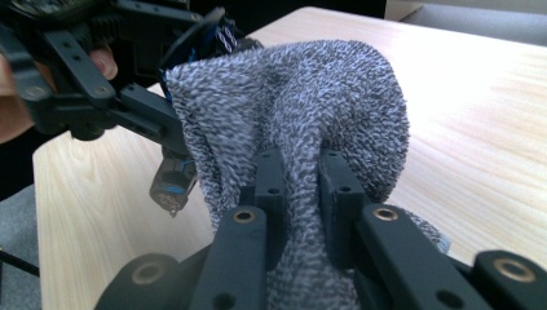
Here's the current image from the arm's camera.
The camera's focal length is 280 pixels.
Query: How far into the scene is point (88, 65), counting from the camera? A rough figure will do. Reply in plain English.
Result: Approximately 13 cm.
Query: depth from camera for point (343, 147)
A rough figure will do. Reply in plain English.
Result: Around 11 cm.
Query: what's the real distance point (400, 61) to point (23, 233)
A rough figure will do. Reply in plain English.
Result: Roughly 174 cm.
